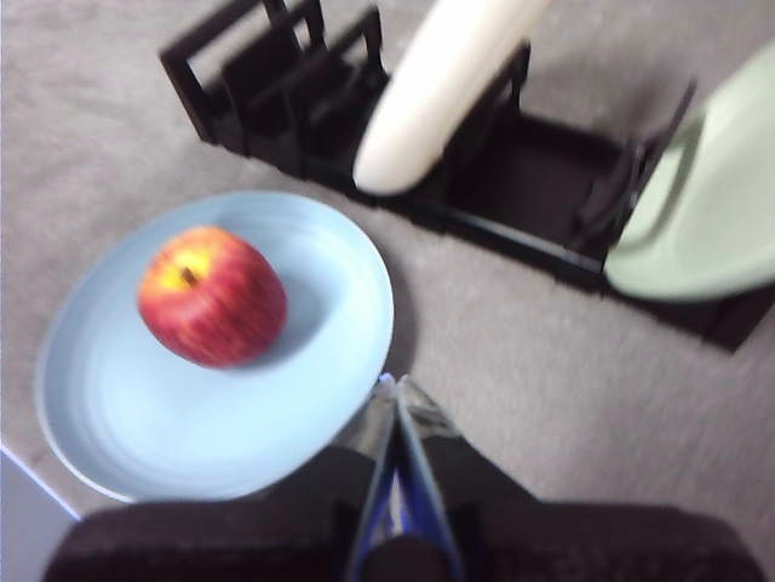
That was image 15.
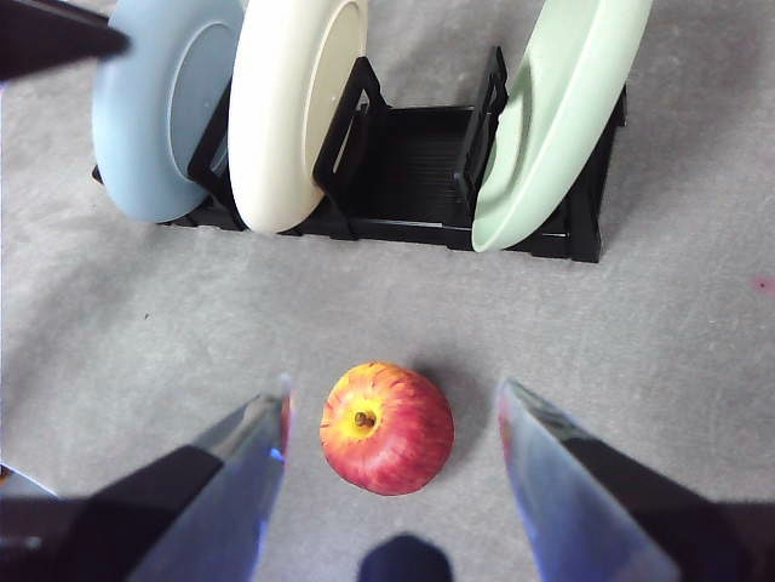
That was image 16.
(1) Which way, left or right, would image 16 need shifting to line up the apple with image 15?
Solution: left
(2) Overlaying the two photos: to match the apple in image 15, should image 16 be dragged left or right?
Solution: left
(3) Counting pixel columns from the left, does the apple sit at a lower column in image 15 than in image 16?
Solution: yes
